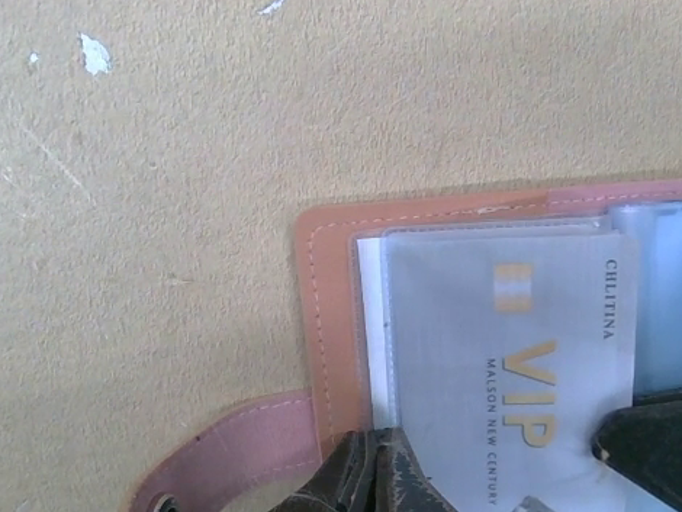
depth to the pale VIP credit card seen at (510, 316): 0.14 m
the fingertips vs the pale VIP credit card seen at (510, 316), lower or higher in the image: lower
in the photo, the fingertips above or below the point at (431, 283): below
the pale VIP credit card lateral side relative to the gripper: right
